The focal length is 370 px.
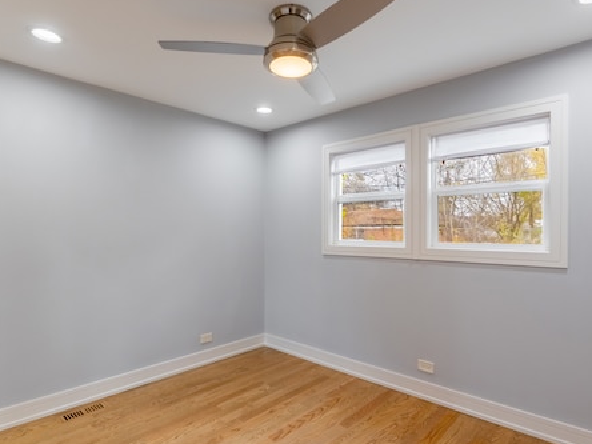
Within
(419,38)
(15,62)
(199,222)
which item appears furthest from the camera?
(199,222)

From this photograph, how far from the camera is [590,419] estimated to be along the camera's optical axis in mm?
2183

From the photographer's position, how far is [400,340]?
122 inches

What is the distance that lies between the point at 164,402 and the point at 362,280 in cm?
192

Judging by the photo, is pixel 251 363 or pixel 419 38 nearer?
pixel 419 38

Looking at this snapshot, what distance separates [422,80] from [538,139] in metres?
0.94

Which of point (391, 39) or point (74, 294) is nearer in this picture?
point (391, 39)

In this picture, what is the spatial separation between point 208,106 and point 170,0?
1.56 m

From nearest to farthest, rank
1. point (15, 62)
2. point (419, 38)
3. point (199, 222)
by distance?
point (419, 38), point (15, 62), point (199, 222)

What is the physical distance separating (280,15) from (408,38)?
0.81 meters

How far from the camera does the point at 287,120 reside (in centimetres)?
393

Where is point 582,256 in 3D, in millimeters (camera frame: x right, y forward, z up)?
(1780, 2237, -217)

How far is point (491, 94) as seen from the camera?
2.64 m

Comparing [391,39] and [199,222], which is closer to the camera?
[391,39]

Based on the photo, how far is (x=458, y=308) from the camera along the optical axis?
2769 mm

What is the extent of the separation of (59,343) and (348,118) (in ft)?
10.00

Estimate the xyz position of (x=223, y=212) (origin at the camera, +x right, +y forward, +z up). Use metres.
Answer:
(-0.75, 3.95, 0.09)

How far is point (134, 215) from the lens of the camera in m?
3.26

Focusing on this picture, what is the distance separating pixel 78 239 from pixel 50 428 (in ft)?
4.37

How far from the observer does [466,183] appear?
9.32 feet

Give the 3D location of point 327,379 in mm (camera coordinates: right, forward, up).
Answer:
(290, 3330, -1432)

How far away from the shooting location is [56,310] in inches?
112

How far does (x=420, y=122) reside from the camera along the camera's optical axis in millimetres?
3027
